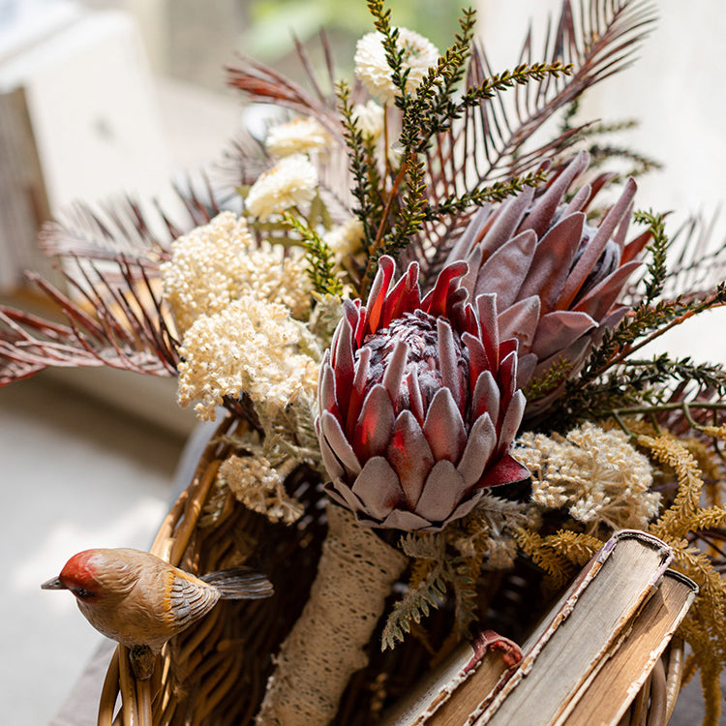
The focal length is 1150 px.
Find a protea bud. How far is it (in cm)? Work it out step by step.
Position in the image: (418, 402)
Edge pixels: (408, 529), (416, 266)
Span in the image = √((416 − 408)² + (529 − 266)²) = 263 px
Physical span ≈ 11.4 cm
Depth = focal length × physical span ÷ span in the image = 1150 × 11.4 ÷ 263 = 49.8 cm
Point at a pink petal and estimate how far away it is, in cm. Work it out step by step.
Position in the image: (596, 246)
Edge pixels: (559, 308), (634, 182)
Span in the image = √((634 − 559)² + (308 − 182)²) = 147 px
Physical span ≈ 6.9 cm
Depth = focal length × physical span ÷ span in the image = 1150 × 6.9 ÷ 147 = 54.0 cm
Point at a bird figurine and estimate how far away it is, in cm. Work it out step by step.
Position in the image: (147, 596)
Edge pixels: (41, 587), (267, 596)
Span in the image = √((267 − 41)² + (596 − 587)²) = 226 px
Physical span ≈ 10.0 cm
Depth = focal length × physical span ÷ span in the image = 1150 × 10.0 ÷ 226 = 50.9 cm
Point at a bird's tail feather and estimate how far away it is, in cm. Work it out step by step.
Position in the image: (240, 584)
Edge pixels: (201, 578), (272, 588)
Span in the image = √((272 − 201)² + (588 − 578)²) = 72 px
Physical span ≈ 3.5 cm
Depth = focal length × physical span ÷ span in the image = 1150 × 3.5 ÷ 72 = 55.9 cm
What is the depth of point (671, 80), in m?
0.920
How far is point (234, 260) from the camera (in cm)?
59.1
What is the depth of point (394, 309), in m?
0.518
